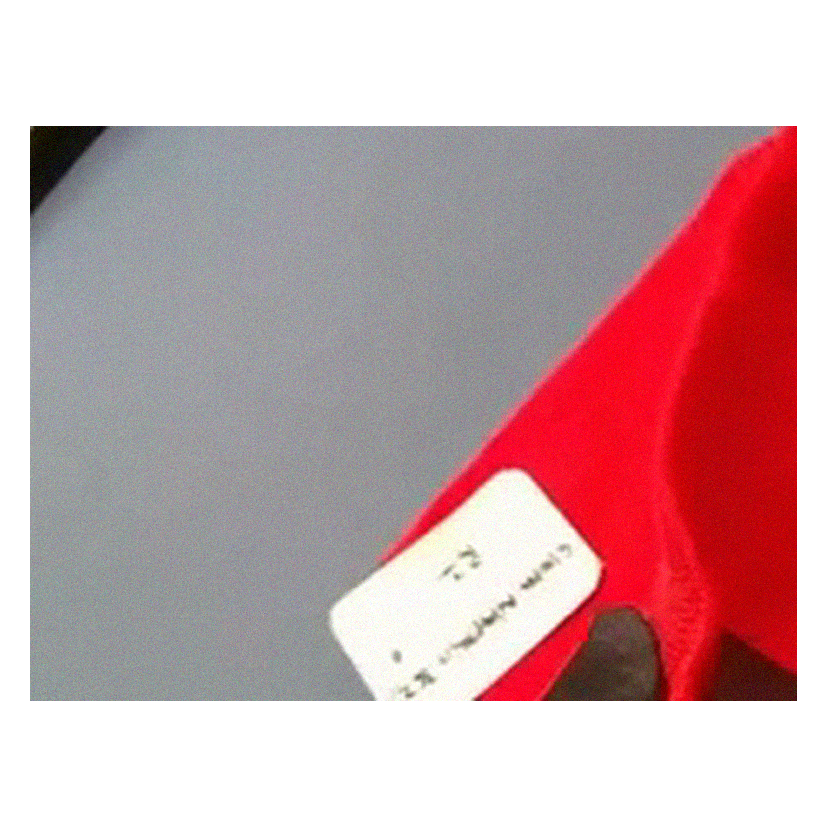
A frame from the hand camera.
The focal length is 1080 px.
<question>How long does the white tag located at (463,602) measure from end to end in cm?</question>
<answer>5.6</answer>
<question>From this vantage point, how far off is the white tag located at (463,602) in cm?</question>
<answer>22.4</answer>
